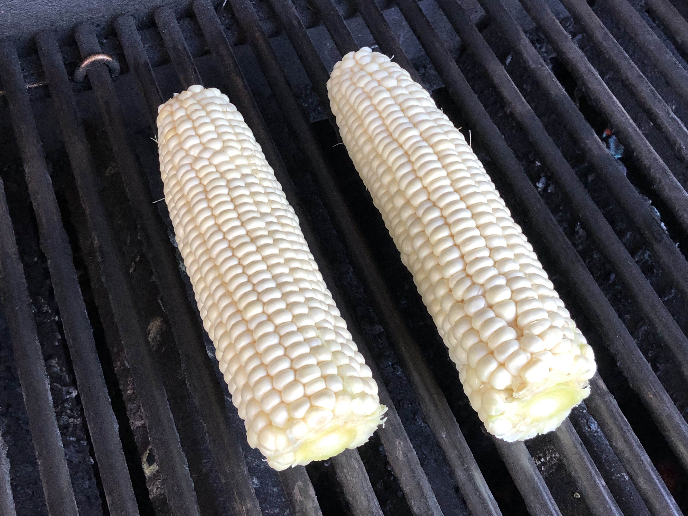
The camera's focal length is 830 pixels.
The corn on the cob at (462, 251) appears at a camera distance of 338 mm.
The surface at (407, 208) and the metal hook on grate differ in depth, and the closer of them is the surface at (407, 208).
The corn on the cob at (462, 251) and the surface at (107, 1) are 246 mm apart.
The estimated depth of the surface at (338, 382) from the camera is 311 mm.
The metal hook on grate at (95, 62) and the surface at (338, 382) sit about 234 mm from each other.
